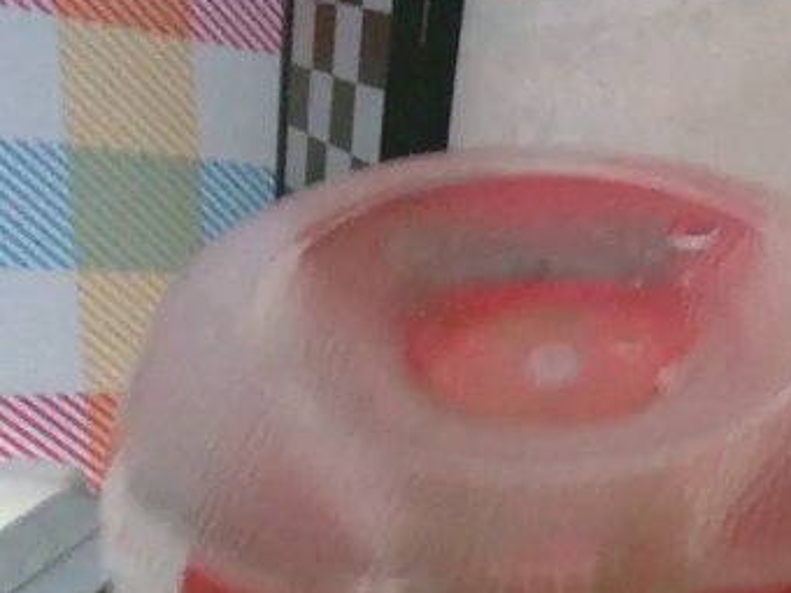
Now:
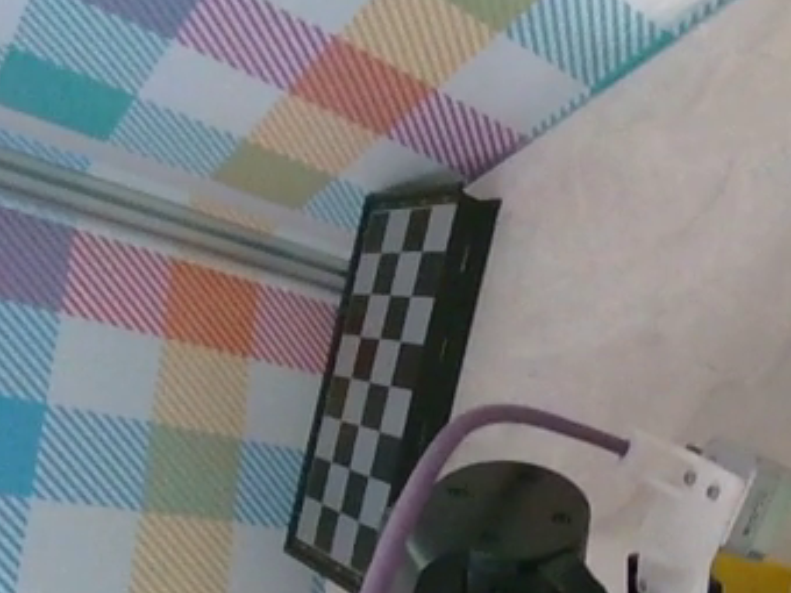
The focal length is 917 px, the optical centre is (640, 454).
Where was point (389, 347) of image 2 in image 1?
[350, 18]
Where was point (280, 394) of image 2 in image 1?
[235, 93]
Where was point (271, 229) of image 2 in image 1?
out of view
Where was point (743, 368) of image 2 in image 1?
out of view
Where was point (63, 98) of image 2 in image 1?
out of view
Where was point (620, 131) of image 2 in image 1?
out of view
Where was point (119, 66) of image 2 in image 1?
out of view
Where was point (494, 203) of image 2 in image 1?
out of view
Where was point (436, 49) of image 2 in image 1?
out of view
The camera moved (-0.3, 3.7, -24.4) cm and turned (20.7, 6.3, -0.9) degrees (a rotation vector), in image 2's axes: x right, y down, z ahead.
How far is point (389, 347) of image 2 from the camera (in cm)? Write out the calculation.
In image 1: (350, 18)
Lens distortion: small
With the camera's turn undone = (350, 18) rotated by (-20.7, -6.3, 0.9) degrees = (273, 364)
Disparity in x = 273 - 389 = -116 px
Pixels from centre = 273 - 640 = -367 px
Depth = (focal length * move right - pixels from centre * move ahead) / disparity = (917 * (-0.3) - (-367) * (-24.4)) / (-116) = (-275.1 - 8954.8) / (-116) = -9229.9 / (-116) = 79.6 cm
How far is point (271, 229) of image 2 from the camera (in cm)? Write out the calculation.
In image 1: out of view, so can't triangulate
Depth ~ 94.6 cm
